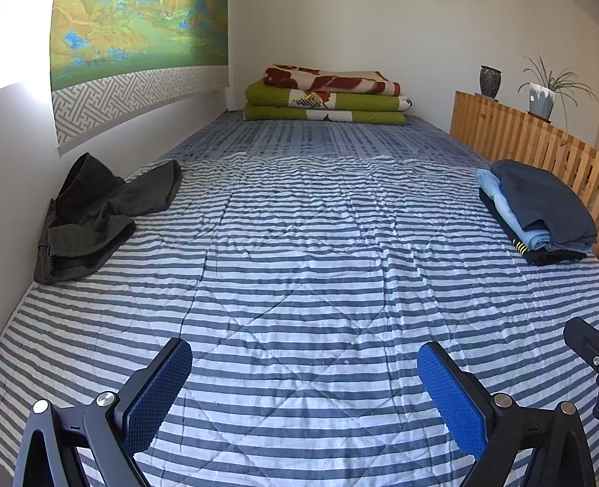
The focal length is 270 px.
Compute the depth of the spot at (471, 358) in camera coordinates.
28.5 centimetres.
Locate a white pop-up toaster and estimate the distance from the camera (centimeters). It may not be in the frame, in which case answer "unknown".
unknown
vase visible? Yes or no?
Yes.
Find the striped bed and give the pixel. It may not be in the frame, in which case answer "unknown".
(304, 268)
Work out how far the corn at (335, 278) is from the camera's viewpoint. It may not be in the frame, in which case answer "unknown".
unknown
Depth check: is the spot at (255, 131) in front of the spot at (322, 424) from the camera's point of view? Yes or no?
No.
